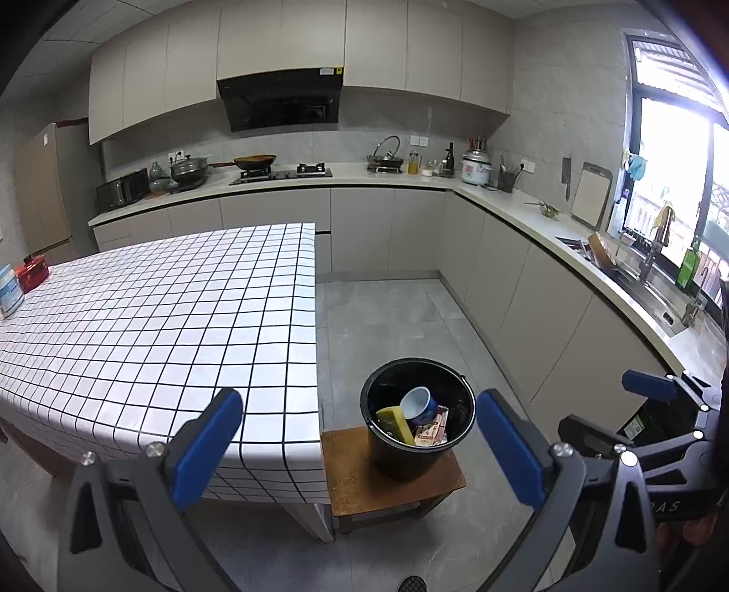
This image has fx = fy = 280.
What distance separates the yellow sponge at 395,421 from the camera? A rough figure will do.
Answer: 57 centimeters
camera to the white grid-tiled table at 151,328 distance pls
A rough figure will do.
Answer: 39 centimeters
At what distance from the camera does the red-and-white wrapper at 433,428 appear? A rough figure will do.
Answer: 58 centimeters
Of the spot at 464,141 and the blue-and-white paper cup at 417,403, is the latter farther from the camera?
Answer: no
